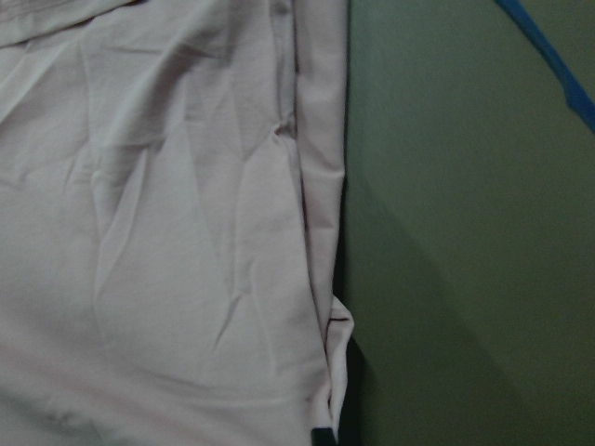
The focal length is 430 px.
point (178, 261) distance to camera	216 mm
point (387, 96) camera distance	209 mm
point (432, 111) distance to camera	205 mm
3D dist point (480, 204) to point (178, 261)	147 mm
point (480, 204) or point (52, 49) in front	Point (480, 204)
